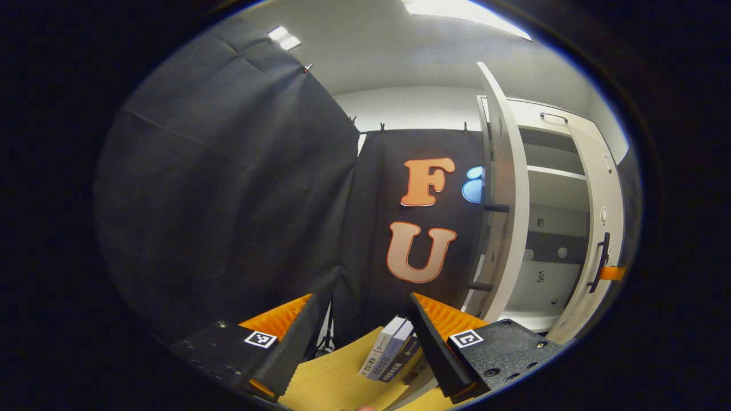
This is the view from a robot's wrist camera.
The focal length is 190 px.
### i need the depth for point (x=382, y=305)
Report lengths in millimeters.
881 millimeters

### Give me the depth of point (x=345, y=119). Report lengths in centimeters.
97.0 centimeters

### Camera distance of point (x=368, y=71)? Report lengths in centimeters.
178.1 centimeters

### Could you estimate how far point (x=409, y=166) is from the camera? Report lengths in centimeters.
101.2 centimeters

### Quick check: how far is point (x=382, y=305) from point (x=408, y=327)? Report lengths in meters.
0.458 meters

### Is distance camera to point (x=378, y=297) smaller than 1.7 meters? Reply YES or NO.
YES

